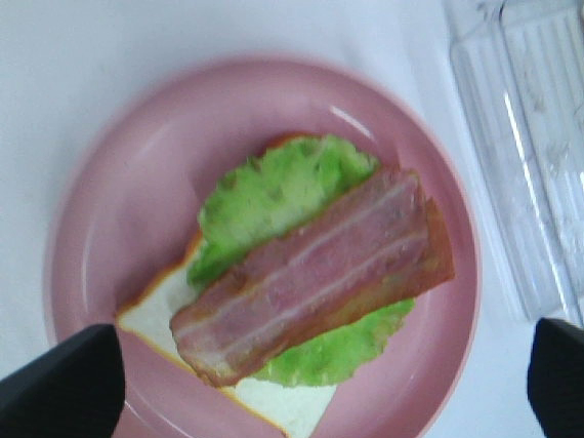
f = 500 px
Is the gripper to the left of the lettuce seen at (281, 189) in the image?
no
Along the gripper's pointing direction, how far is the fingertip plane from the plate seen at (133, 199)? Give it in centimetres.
12.1
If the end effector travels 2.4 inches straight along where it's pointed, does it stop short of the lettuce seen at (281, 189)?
yes
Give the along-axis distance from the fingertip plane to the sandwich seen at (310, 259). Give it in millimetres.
116
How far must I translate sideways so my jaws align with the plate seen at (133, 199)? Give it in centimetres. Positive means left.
8.6
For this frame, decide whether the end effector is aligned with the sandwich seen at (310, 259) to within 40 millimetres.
yes
